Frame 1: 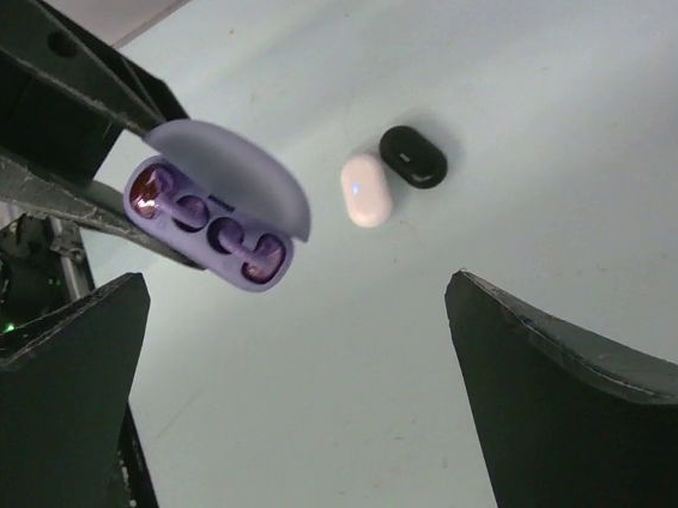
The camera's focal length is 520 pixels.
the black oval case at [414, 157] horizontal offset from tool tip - Right by 3.9 inches
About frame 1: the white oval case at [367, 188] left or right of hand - Right
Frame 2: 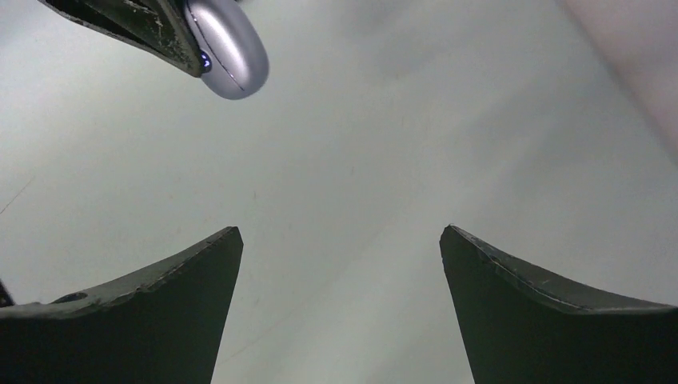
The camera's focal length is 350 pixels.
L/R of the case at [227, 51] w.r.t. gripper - Left
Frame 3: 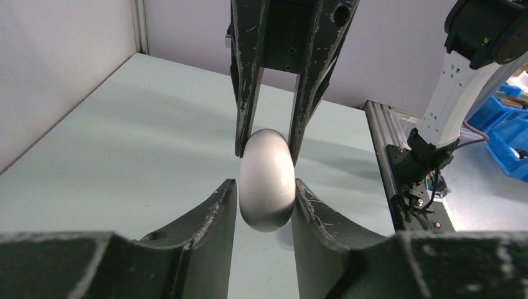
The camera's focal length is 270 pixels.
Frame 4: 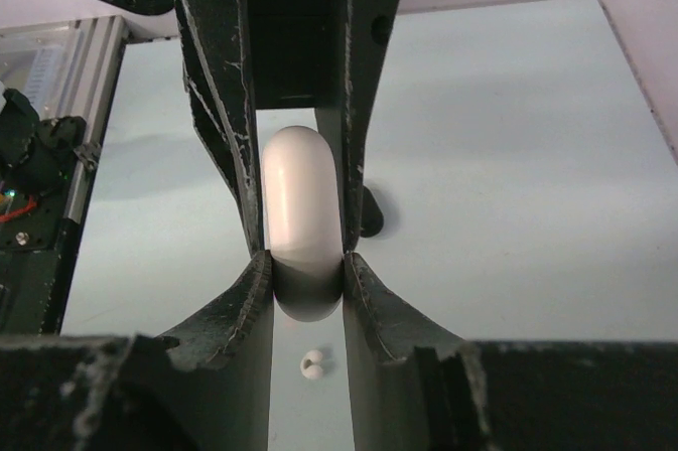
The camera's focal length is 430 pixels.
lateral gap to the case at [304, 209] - Left by 0.1 inches
